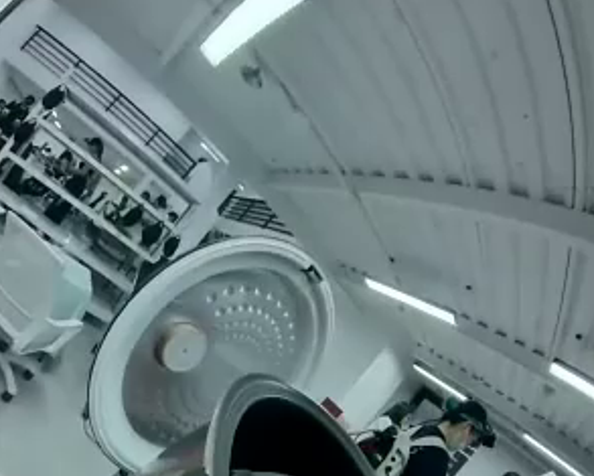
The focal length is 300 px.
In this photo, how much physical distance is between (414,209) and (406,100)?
1.09 meters

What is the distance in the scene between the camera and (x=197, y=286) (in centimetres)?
22.8

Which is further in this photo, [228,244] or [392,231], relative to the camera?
[392,231]

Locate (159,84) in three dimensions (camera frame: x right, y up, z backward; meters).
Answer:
(-1.422, 1.807, -3.211)

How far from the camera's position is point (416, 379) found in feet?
14.82

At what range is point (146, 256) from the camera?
2.86 metres

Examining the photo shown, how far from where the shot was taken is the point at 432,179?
2.52 m

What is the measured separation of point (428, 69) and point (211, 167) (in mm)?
2862

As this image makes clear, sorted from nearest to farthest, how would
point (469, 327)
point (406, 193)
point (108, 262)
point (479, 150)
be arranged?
point (479, 150) → point (406, 193) → point (108, 262) → point (469, 327)

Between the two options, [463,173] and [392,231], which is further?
[392,231]

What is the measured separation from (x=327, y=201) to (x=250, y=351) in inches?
133.95

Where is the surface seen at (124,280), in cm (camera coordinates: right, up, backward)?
(-188.9, -40.7, -303.8)

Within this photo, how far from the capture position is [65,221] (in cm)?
301.4

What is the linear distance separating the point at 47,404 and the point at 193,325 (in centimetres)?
184.7

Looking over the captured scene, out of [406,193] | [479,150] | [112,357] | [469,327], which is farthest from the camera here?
[469,327]

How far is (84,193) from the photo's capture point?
2.91m

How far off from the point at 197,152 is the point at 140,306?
4.34 meters

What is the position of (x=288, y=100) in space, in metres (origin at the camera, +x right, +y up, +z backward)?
(-0.031, 1.049, -2.390)

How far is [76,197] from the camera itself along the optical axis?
2839 mm

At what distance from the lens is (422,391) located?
445.1 cm

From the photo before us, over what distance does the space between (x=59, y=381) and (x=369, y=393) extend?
421.5cm

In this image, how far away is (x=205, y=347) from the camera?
24.2 centimetres
